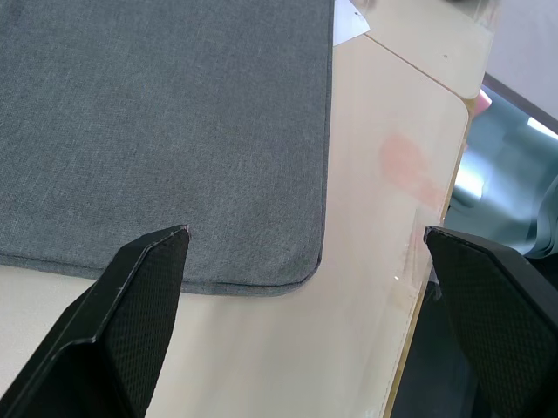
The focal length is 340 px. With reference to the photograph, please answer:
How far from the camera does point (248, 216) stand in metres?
0.19

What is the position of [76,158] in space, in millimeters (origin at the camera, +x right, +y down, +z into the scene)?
(-99, -23, 165)

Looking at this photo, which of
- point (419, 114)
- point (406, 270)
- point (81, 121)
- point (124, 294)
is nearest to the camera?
point (124, 294)

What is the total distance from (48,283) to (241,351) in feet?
0.32

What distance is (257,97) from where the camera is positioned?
0.21 metres

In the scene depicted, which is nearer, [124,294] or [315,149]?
[124,294]

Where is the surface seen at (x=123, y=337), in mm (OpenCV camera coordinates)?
(-28, 24, 61)

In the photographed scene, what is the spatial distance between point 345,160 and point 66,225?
0.17 metres

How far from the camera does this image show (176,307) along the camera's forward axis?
9.2 centimetres

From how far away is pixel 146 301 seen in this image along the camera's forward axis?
2.79 inches

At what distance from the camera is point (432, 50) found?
1.049ft

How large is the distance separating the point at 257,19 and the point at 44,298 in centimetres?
20.9

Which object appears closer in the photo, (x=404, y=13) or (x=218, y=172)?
(x=218, y=172)

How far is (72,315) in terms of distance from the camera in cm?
6.0

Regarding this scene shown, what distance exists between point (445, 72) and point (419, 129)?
8.4cm

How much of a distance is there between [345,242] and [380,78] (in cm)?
15.2

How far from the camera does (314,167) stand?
0.22 meters

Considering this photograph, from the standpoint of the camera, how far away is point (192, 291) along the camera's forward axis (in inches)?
6.86

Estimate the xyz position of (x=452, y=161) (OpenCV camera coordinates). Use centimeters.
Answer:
(13.9, -3.6, 27.2)

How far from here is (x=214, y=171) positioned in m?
0.19

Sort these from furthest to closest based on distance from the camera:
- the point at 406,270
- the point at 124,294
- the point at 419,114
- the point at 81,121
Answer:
the point at 419,114 → the point at 406,270 → the point at 81,121 → the point at 124,294

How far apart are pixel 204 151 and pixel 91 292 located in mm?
134

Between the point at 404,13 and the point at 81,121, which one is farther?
the point at 404,13
